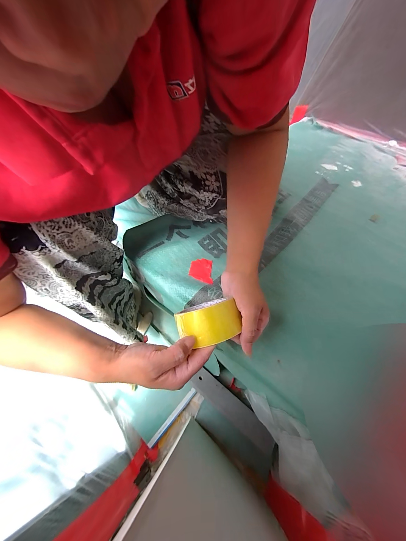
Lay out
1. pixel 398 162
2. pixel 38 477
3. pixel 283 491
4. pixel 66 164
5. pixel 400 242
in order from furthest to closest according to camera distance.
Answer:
pixel 398 162
pixel 400 242
pixel 283 491
pixel 38 477
pixel 66 164

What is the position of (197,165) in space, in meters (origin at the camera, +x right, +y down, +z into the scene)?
(-0.011, -0.189, 0.350)

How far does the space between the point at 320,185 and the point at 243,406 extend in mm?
635

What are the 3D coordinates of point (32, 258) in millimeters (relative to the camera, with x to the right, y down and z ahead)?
(-194, -14, 222)

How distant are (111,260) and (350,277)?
471 millimetres

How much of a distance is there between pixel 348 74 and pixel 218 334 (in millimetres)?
956

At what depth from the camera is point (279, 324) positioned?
0.347 meters

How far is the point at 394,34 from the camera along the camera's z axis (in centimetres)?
54.9

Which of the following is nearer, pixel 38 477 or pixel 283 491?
pixel 38 477

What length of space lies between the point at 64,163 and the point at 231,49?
0.165 meters

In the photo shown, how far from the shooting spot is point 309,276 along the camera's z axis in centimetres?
39.0

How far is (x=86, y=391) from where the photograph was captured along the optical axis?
0.463 m

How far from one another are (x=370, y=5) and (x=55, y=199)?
98.2 cm

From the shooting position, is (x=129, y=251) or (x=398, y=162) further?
(x=398, y=162)

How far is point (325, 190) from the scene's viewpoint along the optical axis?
0.556 metres

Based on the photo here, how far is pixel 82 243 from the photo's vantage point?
0.262 metres

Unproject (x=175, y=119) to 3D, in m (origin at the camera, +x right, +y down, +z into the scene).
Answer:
(-0.030, -0.166, 0.214)

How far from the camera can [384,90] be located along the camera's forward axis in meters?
0.621

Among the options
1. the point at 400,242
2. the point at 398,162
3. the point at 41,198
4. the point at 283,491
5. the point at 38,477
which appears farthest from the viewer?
the point at 398,162

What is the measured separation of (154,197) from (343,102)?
30.08 inches

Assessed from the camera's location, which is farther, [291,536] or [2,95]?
[291,536]

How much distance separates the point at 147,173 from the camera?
25.0cm

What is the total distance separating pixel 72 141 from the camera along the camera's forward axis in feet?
0.448
